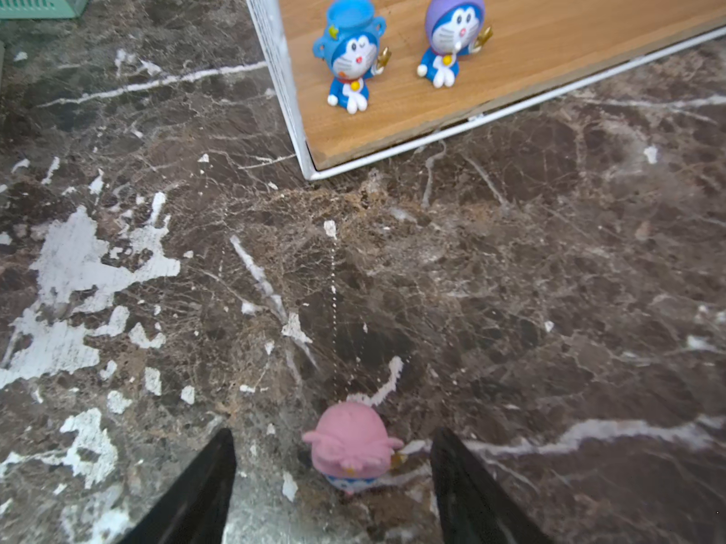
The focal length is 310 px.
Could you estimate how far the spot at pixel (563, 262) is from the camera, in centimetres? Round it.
roughly 17 cm

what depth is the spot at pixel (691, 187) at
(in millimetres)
roughly 189 mm

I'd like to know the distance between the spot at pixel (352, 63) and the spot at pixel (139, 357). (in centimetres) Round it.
roughly 18 cm

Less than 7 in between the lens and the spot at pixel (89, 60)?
nope

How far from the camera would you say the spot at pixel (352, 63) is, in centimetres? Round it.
roughly 15 cm

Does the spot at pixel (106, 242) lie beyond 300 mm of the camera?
nope

